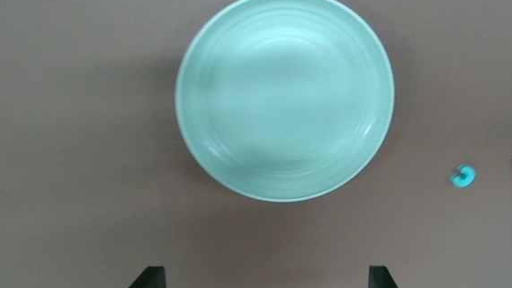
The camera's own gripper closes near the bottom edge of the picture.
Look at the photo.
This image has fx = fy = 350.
Prompt: the 3d offset from hand to the green plate near (283, 94) in hand frame
Reply in plain English.
Response: Travel 0 inches to the right, 4 inches up and 7 inches forward.

